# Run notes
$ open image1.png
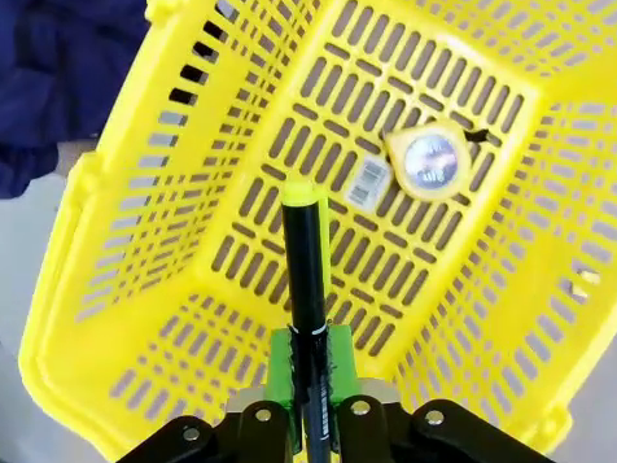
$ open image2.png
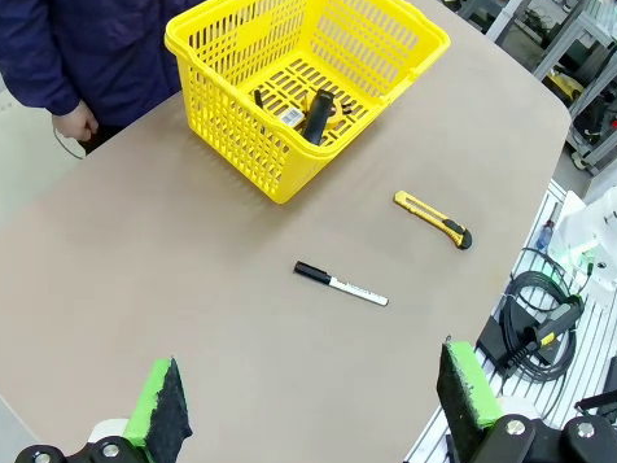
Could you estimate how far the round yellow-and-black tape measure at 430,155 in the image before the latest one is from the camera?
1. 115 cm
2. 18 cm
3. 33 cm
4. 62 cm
3.
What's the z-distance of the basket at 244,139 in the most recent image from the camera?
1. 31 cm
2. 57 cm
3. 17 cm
2.
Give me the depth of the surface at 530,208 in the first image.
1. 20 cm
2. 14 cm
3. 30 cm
3.
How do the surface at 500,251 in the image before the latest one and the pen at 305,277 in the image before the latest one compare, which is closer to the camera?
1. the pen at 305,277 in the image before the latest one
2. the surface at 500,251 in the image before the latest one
1.
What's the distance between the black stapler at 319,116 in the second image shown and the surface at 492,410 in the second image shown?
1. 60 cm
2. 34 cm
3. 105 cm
1.
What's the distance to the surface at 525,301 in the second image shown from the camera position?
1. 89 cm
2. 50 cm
1.
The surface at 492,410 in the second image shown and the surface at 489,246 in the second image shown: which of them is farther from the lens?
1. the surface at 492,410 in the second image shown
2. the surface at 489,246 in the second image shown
2.
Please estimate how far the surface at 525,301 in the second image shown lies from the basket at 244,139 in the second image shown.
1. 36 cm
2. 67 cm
2.
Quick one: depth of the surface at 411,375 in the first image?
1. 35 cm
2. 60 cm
1.
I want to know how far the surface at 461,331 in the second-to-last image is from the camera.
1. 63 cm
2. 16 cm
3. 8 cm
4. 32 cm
4.
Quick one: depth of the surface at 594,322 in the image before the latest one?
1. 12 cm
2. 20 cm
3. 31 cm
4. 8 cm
2.
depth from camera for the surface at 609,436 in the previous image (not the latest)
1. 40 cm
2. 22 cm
1.
